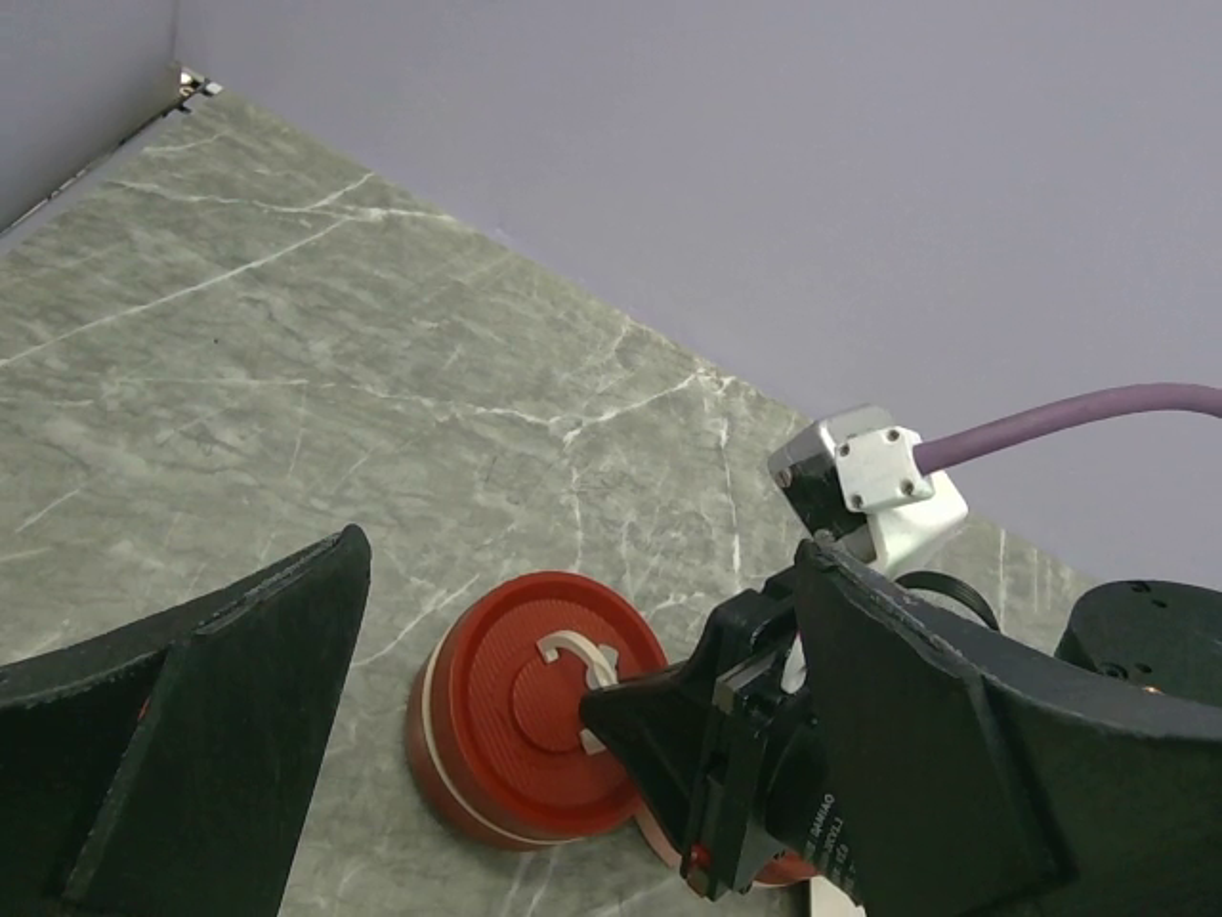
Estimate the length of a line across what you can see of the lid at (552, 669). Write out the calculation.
Actual span ≈ 11.0 cm
Edge pixels: (524, 820), (570, 574)
Span in the image = √((570 − 524)² + (820 − 574)²) = 250 px
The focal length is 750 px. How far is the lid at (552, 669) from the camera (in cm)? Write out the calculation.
Depth = focal length × actual span / span in the image = 750 × 11.0 / 250 = 33.0 cm
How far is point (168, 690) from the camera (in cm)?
8.3
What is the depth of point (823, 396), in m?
0.661
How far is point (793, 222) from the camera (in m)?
0.554
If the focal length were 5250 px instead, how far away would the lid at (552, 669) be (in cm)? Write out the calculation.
Depth = focal length × actual span / span in the image = 5250 × 11.0 / 250 = 231.0 cm
